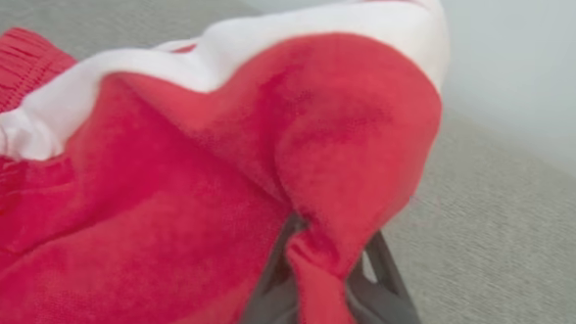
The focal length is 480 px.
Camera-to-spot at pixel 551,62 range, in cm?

37

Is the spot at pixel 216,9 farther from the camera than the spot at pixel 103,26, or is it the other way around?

spot at pixel 216,9

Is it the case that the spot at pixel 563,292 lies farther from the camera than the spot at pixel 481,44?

no

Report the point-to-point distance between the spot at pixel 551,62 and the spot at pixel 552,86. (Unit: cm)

2

